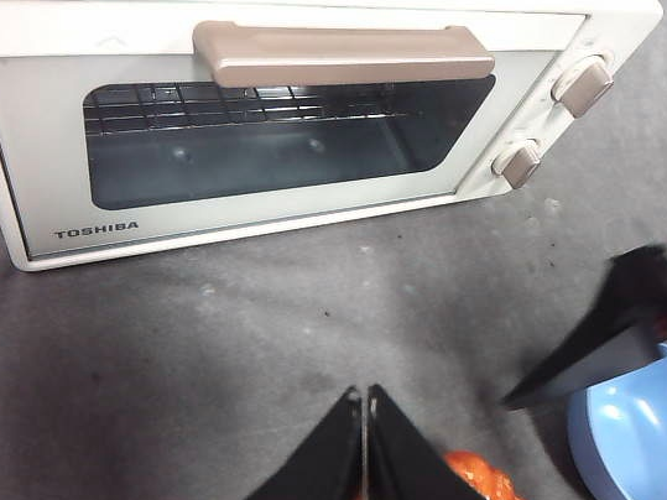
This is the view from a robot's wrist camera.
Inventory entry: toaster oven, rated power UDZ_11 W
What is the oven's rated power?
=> The toaster oven's rated power is UDZ_11 W.
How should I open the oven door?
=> Grip the wide handle near its middle and pull gently, so the oven doesn't slide on the surface.
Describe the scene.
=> A pale Toshiba toaster oven with its door shut and two knobs on its right side sits on a dark grey surface. A blue bowl is partly in view at the lower right, and a shiny orange-red item is at the bottom edge. Dark, blurry gripper parts reach in from the bottom and the right.
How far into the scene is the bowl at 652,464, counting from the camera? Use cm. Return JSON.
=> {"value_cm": 39.1}
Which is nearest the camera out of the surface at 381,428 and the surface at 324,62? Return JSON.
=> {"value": "surface at 381,428"}
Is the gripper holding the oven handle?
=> No, the gripper is not touching the oven handle.
